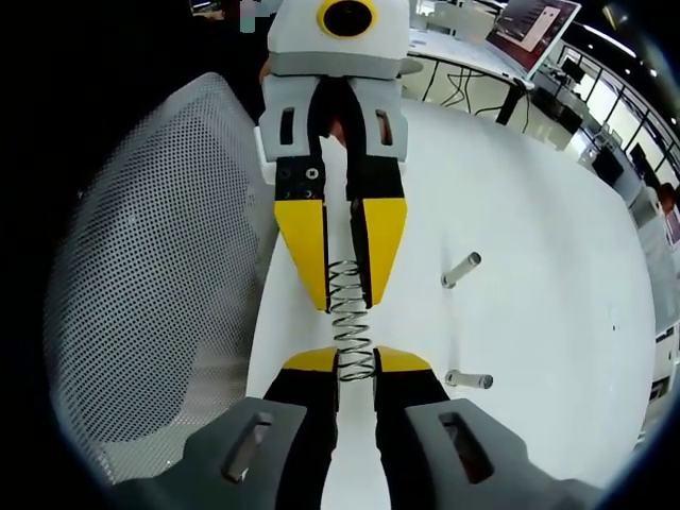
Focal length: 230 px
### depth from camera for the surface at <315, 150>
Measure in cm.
10.0 cm

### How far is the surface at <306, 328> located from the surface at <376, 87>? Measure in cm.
19.5 cm

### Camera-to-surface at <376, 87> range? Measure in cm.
10.8 cm

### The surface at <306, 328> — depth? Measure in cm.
19.2 cm

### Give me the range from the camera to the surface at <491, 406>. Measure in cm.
15.1 cm

